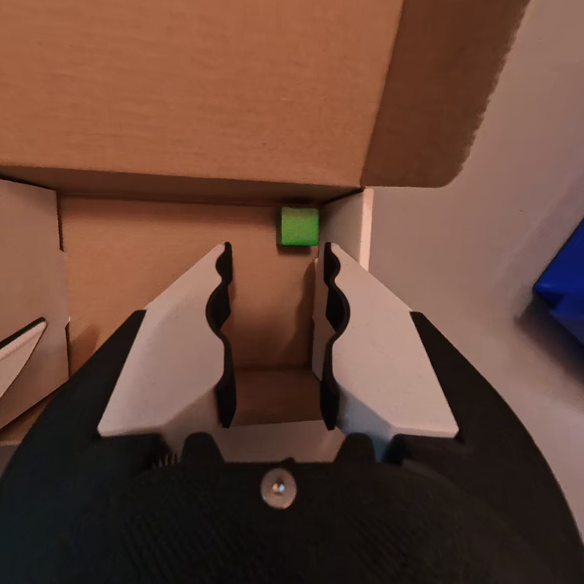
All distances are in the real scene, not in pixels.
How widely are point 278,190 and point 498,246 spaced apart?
0.17 metres

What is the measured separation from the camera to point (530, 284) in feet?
0.74

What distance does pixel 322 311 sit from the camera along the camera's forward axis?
17.8 centimetres

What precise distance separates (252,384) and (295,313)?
0.158ft

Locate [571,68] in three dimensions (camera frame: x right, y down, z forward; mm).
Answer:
(183, -148, 203)

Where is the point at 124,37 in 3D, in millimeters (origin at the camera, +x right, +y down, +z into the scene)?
(-50, -75, 84)

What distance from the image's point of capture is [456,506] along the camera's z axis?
5.1 cm

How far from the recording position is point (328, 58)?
0.312 feet

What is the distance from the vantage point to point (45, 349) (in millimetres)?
145

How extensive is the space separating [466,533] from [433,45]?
0.11 metres

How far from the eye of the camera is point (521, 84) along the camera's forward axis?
197 millimetres

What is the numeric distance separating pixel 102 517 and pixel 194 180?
0.10 meters

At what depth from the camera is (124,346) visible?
79 millimetres

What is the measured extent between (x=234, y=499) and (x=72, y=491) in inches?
1.12

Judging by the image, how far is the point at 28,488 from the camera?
53 millimetres

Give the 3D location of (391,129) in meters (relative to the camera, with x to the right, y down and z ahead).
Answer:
(0.034, -0.056, 0.104)

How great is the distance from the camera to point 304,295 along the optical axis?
190 mm
